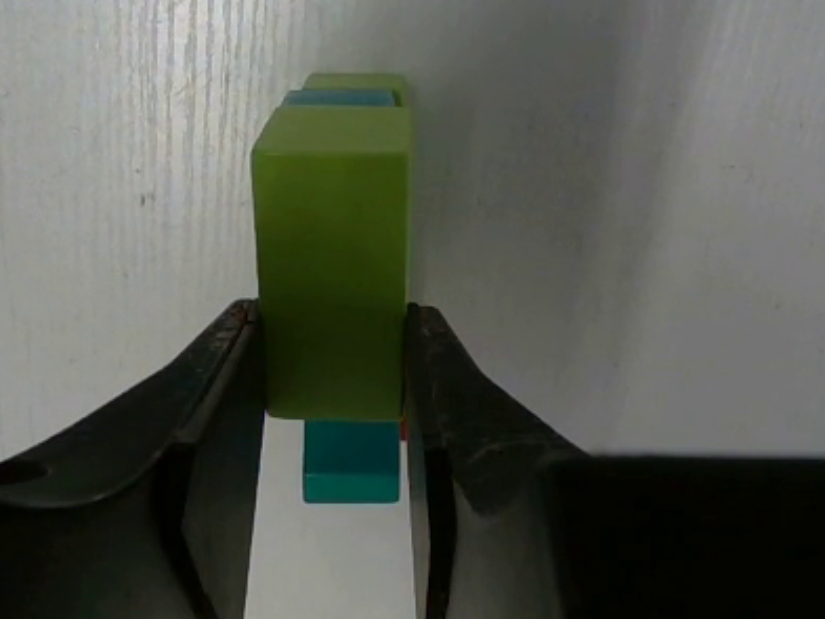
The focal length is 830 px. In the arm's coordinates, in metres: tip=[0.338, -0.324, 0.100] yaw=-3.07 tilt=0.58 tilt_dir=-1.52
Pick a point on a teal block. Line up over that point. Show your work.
Teal block: pixel (351, 460)
Going straight down, the gripper lands at: (336, 324)
Error right in the image ≈ 0.001 m
Error up in the image ≈ -0.055 m
Image right, in the arm's axes = (cos(yaw), sin(yaw)) = (cos(-3.07), sin(-3.07)) = (-0.997, -0.072)
Image up, in the arm's axes = (-sin(yaw), cos(yaw)) = (0.072, -0.997)
Move = error right × image right + error up × image up = 0.001 × (-0.997, -0.072) + (-0.055) × (0.072, -0.997) = (-0.005, 0.055) m
New position = tip + move = (0.338, -0.324) + (-0.005, 0.055) = (0.333, -0.269) m
Length of the move = √((-0.005)² + 0.055²) = 0.055 m
Lined up before moving (within 0.02 m)? 0.055 ≥ 0.02, so no
